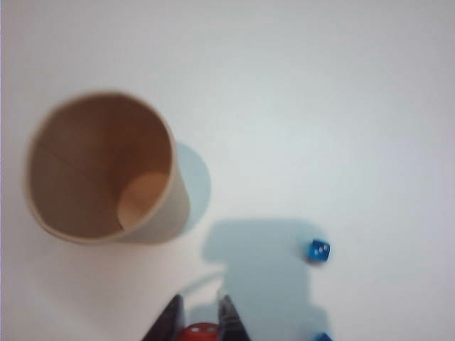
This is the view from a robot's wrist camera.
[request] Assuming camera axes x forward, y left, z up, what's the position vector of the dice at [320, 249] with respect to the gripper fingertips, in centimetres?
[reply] [12.6, -7.0, -1.7]
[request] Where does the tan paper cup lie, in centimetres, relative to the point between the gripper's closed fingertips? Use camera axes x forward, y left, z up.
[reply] [12.8, 7.9, 2.8]
